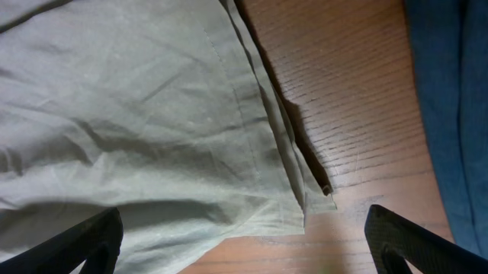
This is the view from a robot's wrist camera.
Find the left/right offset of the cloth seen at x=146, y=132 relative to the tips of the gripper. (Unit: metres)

0.080 m to the left, more or less.

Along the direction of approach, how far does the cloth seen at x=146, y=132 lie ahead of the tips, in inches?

Around 4.6 in forward.

